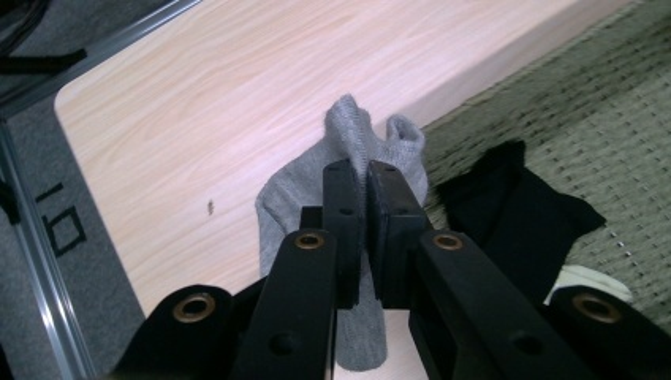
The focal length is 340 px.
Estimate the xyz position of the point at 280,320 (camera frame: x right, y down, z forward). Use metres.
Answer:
(-0.009, 0.021, 0.055)

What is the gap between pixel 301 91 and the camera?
14.49 inches

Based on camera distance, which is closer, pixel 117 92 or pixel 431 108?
pixel 431 108

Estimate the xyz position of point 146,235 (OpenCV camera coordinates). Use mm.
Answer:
(-200, 47, 362)

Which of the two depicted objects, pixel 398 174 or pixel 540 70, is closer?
pixel 398 174

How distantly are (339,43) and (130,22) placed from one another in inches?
45.84

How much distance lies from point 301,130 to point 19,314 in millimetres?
1257

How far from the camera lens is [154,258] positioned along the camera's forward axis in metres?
0.36

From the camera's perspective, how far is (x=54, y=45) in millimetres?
1211

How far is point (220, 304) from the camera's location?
62 mm

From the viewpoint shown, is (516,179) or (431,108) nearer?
(516,179)

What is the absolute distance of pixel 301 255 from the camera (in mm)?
73

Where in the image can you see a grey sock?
(348, 149)

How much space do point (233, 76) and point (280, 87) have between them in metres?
0.06

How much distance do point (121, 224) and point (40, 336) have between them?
103.4 centimetres

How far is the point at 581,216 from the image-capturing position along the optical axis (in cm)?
30.0

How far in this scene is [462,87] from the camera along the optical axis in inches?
13.79

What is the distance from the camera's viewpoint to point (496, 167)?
316mm
